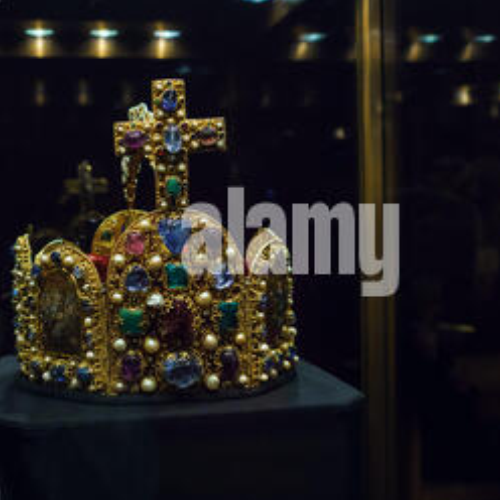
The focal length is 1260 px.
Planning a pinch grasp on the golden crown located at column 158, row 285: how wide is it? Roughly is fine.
22 centimeters.

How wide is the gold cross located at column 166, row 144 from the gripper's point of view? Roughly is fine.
9 centimeters.

